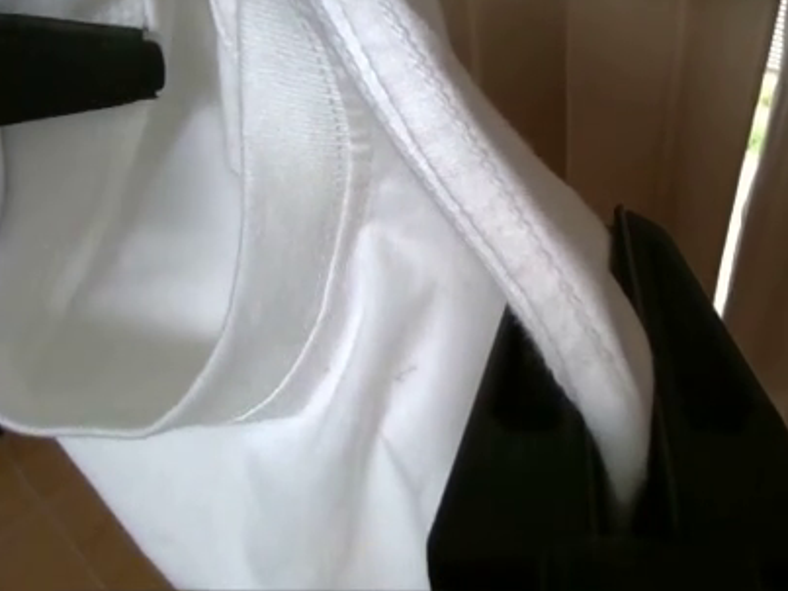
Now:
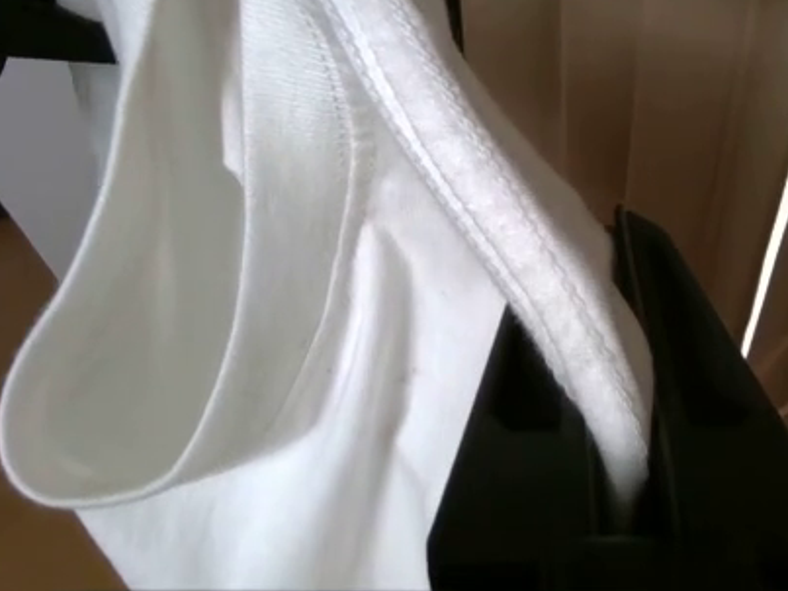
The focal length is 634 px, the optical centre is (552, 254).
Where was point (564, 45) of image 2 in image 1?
[479, 51]
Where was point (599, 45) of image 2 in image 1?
[520, 49]
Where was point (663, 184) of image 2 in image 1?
[604, 186]
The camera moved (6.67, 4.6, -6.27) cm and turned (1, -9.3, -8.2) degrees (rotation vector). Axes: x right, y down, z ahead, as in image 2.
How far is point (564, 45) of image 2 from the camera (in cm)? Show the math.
In image 1: (479, 51)
Lens distortion: small
Without the rotation = (479, 51) rotated by (-1, 9.3, 8.2) degrees = (611, 63)
Parallax in x = 611 - 564 = 47 px
Pixels from centre = 611 - 552 = 59 px
Depth = (focal length * move right - pixels from centre * move ahead) / parallax = (634 * 6.67 - 59 * (-6.27)) / 47 = (4228.78 - (-369.93)) / 47 = 4598.71 / 47 = 97.8 cm
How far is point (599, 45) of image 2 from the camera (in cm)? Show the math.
In image 1: (520, 49)
Lens distortion: small
Without the rotation = (520, 49) rotated by (-1, 9.3, 8.2) degrees = (652, 64)
Parallax in x = 652 - 599 = 53 px
Pixels from centre = 652 - 552 = 100 px
Depth = (focal length * move right - pixels from centre * move ahead) / parallax = (634 * 6.67 - 100 * (-6.27)) / 53 = (4228.78 - (-627)) / 53 = 4855.78 / 53 = 91.6 cm
